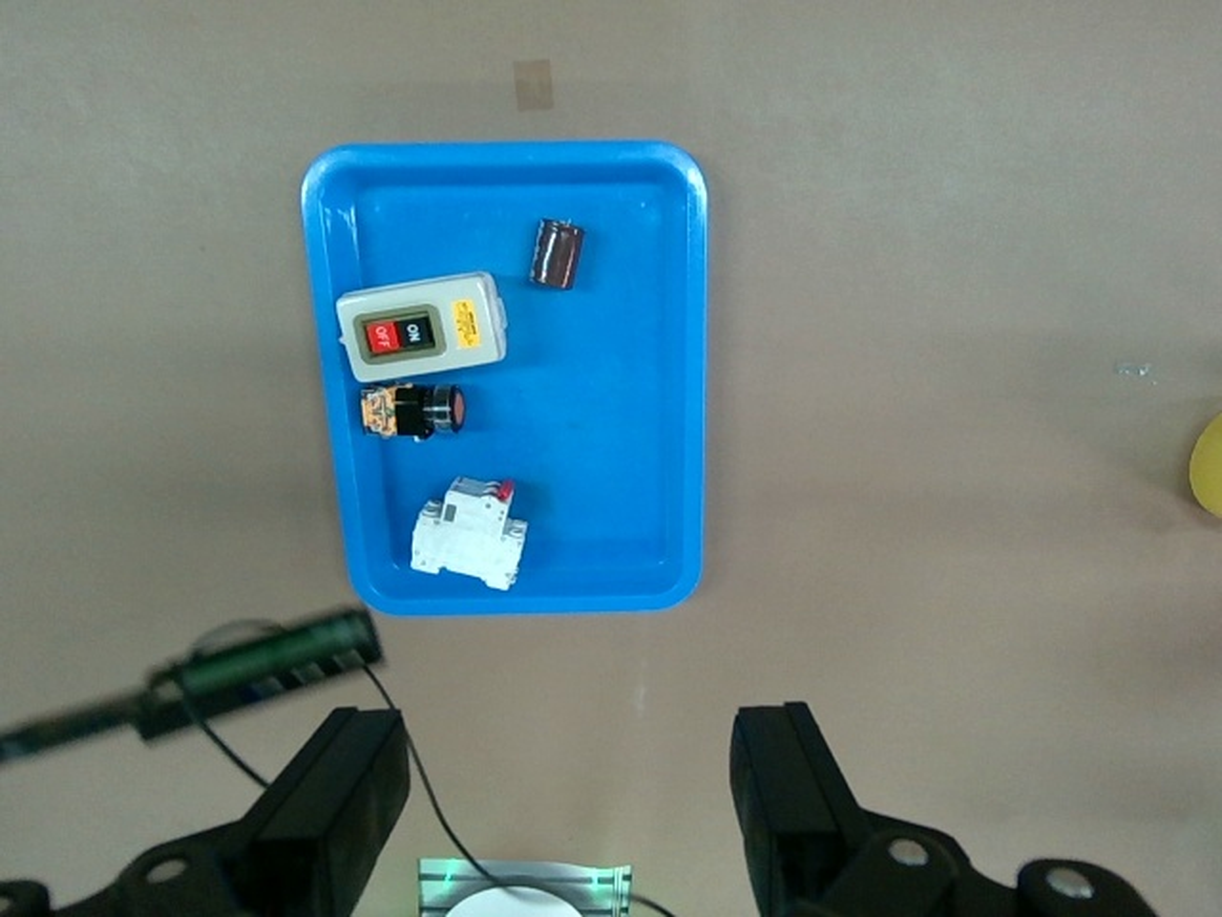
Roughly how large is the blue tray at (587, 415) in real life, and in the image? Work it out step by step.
Actual size ≈ 33.0 cm
Edges: (503, 144), (511, 612)
Apparent size = √((511 - 503)² + (612 - 144)²) = 468 px
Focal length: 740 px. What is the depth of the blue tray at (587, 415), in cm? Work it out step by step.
Depth = focal length × actual size / apparent size = 740 × 33.0 / 468 = 52.2 cm
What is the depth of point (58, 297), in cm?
51.5
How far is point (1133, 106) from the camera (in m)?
0.49
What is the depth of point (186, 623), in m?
0.59
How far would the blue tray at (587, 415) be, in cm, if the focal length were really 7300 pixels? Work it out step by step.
Depth = focal length × actual size / apparent size = 7300 × 33.0 / 468 = 514.7 cm
